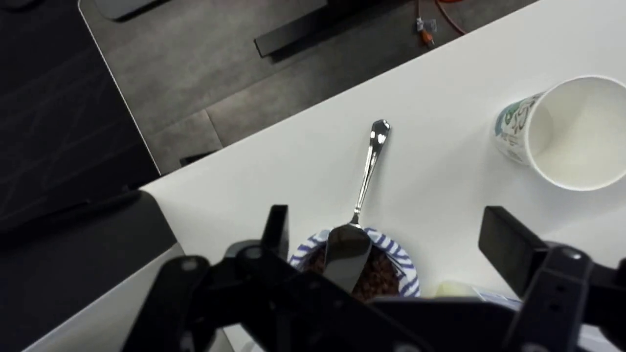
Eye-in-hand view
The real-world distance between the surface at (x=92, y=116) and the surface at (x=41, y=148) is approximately 27.4 centimetres.
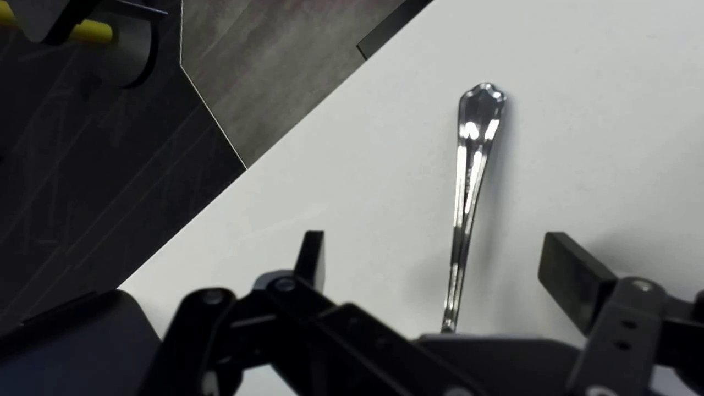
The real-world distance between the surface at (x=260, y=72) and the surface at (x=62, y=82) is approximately 103.0 centimetres.
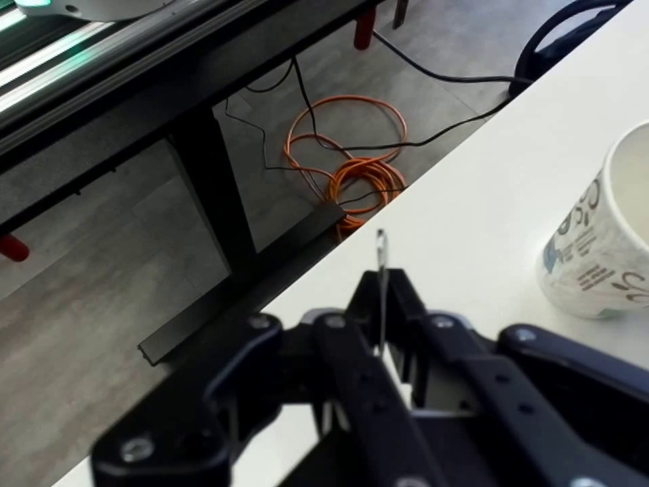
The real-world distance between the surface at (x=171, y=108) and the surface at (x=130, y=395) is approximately 95.7 centimetres.
